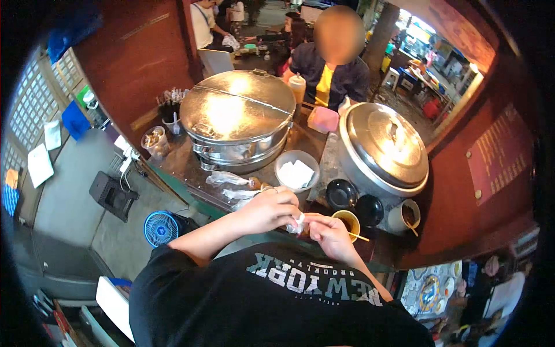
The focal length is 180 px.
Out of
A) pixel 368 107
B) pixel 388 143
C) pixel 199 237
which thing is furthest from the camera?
pixel 368 107

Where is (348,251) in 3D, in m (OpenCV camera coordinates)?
(0.152, 0.144, 0.328)

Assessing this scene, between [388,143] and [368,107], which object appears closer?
[388,143]

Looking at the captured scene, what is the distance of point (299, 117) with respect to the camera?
0.78m

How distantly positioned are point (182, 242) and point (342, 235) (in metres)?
0.33

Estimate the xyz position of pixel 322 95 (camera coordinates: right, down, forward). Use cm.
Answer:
(25.5, -47.5, 87.4)

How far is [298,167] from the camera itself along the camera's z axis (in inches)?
48.55

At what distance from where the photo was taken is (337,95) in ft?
2.80

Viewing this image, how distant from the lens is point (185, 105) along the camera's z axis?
49.8cm

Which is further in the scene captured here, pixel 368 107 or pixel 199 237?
pixel 368 107

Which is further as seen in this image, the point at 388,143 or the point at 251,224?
the point at 388,143

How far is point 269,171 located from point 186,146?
374 mm

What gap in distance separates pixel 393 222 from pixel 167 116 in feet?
3.37

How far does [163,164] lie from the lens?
635 millimetres

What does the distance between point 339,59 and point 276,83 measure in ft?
1.38

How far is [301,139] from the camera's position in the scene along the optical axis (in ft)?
2.40

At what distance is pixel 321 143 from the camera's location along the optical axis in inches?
28.66

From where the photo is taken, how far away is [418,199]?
1.822ft

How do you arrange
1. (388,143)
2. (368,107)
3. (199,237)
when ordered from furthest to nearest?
(368,107), (388,143), (199,237)

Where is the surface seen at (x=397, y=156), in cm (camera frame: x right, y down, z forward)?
(39.7, -8.3, 47.8)

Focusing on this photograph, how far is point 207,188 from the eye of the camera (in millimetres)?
606

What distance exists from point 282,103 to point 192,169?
41.4 centimetres

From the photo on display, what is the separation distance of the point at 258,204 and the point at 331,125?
1.888 feet
